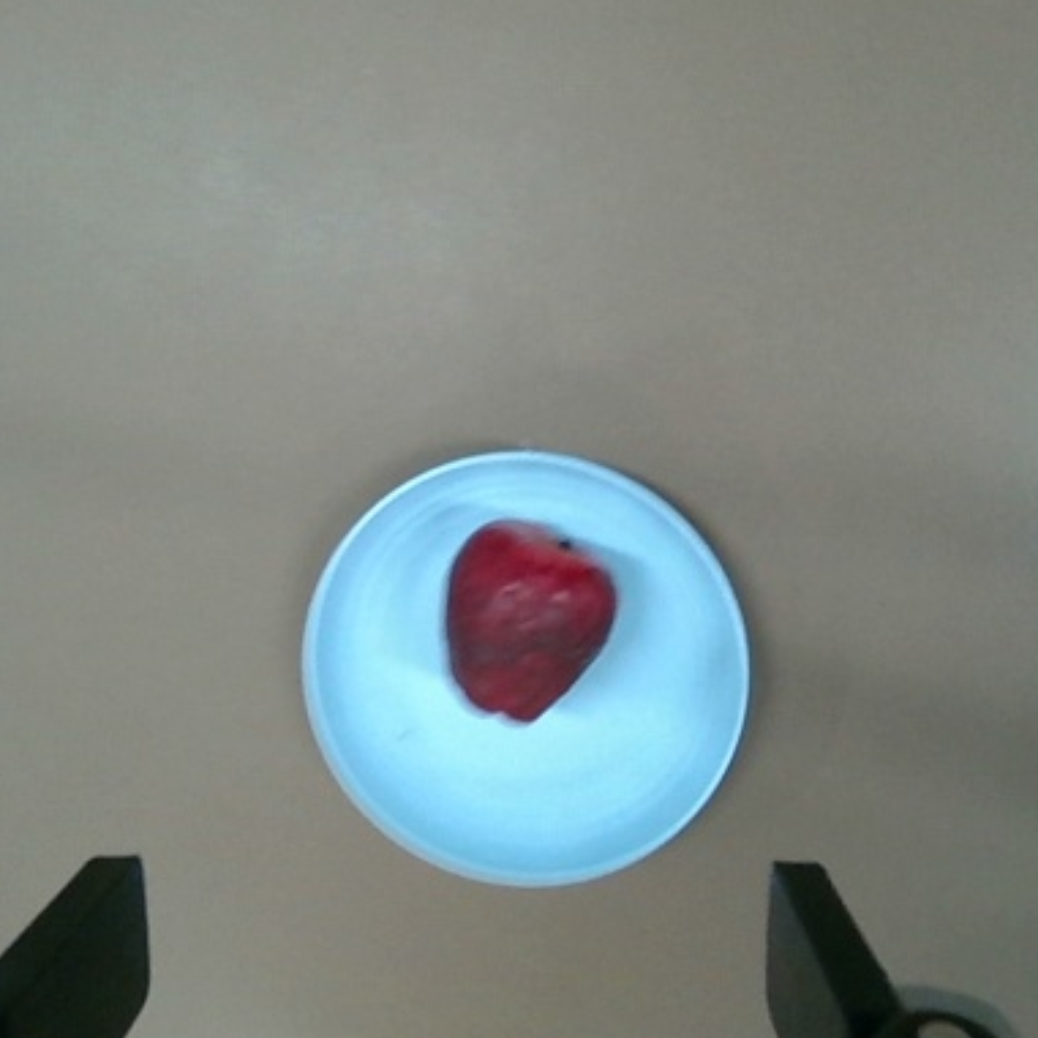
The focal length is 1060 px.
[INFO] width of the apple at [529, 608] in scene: 0.066 m
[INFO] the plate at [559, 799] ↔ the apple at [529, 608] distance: 0.125 m
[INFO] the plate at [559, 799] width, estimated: 0.201 m
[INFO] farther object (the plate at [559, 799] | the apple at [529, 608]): the plate
